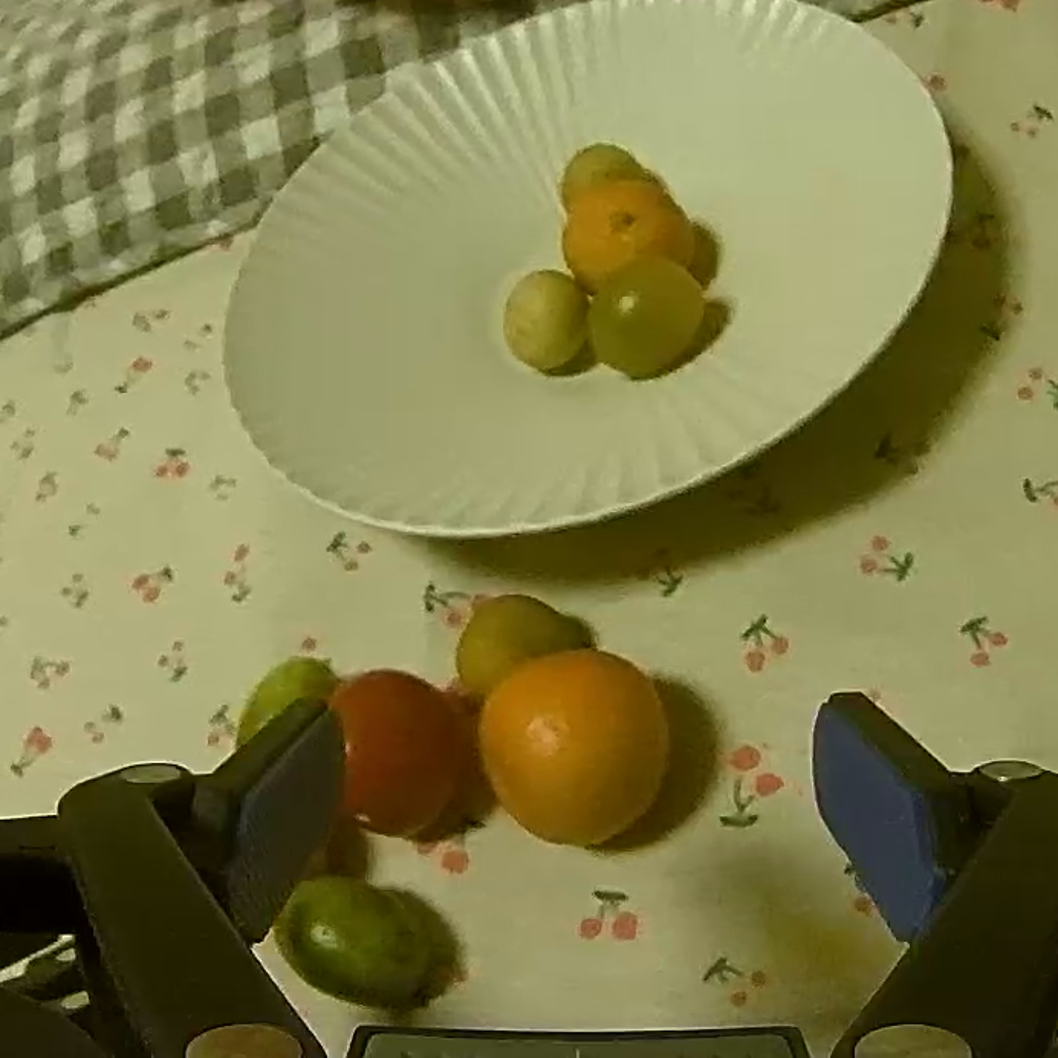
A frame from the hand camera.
Query: Pick the farther one: the orange at (575,737) or the plate at (370,372).
Result: Between the orange at (575,737) and the plate at (370,372), the object deeper in the scene is the plate.
